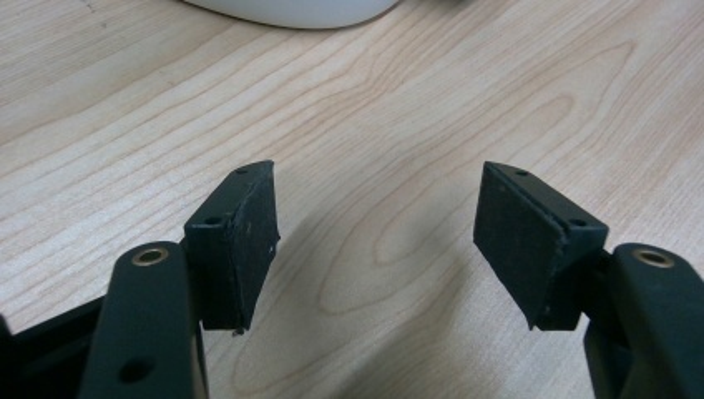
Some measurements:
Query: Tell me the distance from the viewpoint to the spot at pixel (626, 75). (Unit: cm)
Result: Roughly 14.9 centimeters.
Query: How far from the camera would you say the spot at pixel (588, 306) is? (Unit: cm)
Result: 6.7 centimeters or so.
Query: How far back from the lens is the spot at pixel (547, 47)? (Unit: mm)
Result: Somewhere near 154 millimeters.
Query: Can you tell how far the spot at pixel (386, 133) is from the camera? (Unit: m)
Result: About 0.131 meters from the camera.
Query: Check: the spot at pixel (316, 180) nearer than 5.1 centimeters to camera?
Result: no
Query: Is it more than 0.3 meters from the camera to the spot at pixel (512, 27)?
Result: no
